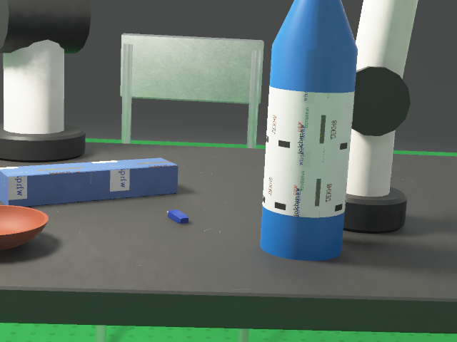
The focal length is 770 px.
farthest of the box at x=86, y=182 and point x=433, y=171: Point x=433, y=171
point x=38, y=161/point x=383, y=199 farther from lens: Point x=38, y=161
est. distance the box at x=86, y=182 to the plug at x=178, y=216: 12.8 cm
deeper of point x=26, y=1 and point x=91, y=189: Point x=26, y=1
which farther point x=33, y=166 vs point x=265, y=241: Point x=33, y=166
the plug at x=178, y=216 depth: 77.8 cm
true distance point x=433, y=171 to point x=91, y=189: 52.2 cm
